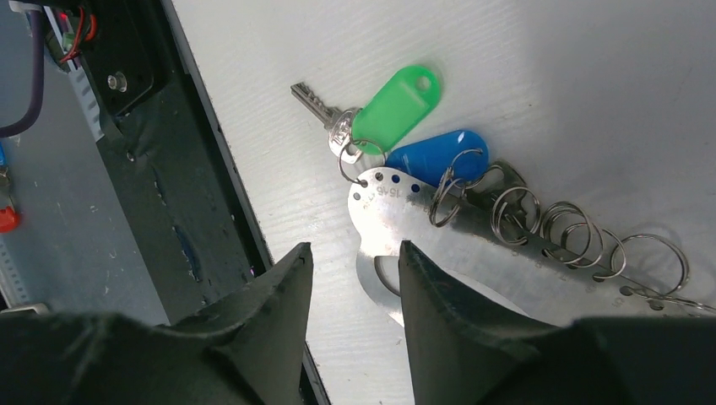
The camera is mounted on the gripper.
how far in front of the tool tip is the green key at column 406, row 99, along the approach
Answer:
56 mm
What's the range from the camera to the blue key at column 421, row 159?
Answer:
165 mm
How far left or right should I steer the arm to line up with the green key at column 406, row 99?
Answer:
22 mm right
Which way is the blue key at column 421, row 159 from the gripper, left or right?
Answer:
Right
